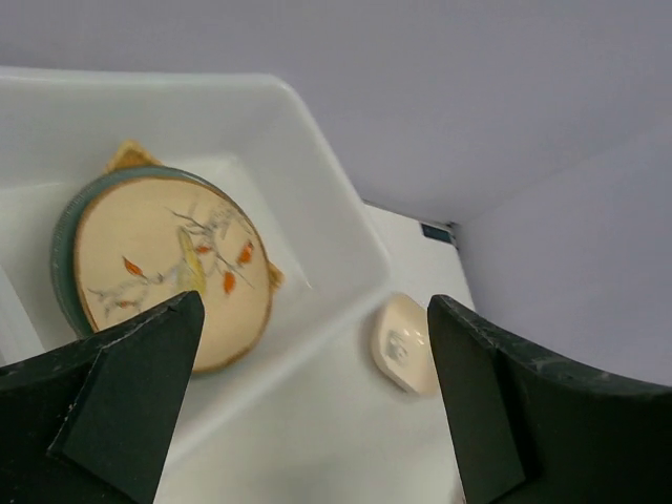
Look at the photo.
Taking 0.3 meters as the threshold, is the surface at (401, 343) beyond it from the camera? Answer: Yes.
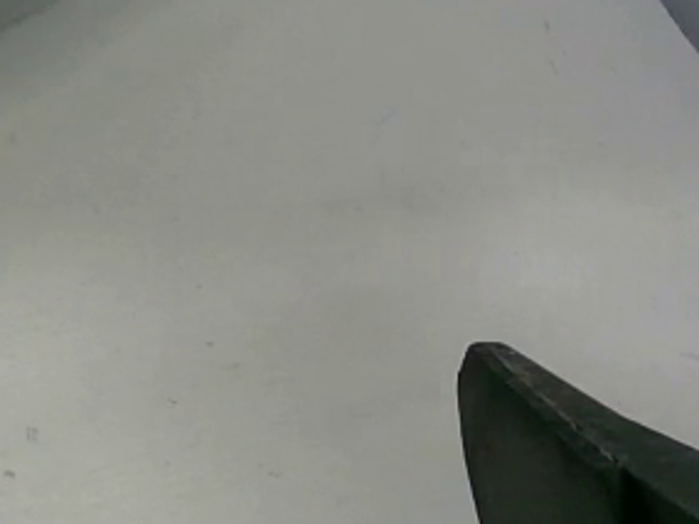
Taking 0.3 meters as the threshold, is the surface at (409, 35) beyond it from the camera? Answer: Yes.
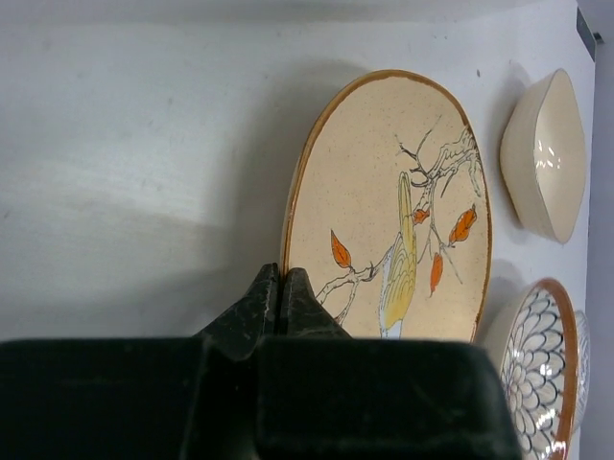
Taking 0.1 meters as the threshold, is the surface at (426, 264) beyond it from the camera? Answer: Yes.
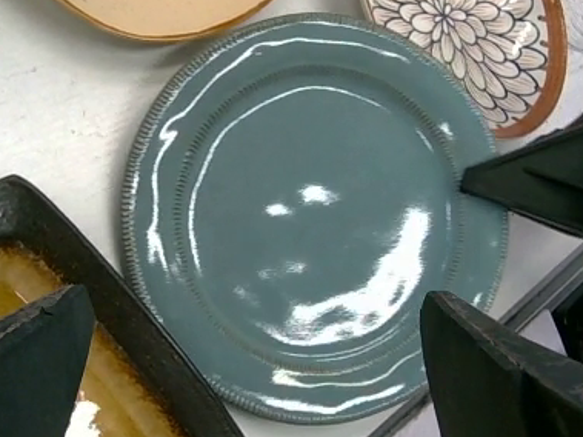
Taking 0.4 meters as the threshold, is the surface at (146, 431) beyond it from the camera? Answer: No.
